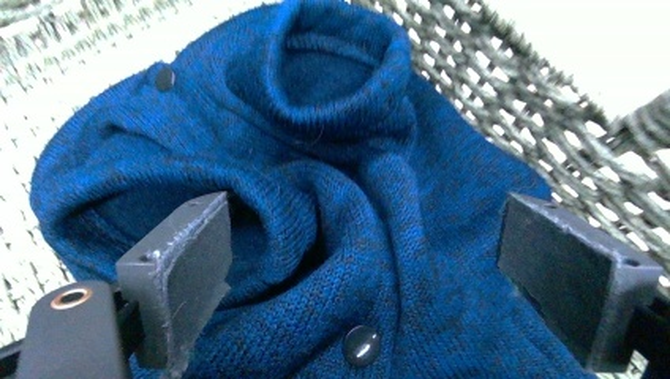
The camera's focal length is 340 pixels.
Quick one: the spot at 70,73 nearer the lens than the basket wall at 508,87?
Nope.
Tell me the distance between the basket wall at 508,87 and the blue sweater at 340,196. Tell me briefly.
Around 0.076m.
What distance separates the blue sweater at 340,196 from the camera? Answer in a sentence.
It's 0.114m away.
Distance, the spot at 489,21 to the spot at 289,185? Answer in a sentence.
I'd say 0.090m.
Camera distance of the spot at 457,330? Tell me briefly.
0.105m, roughly.
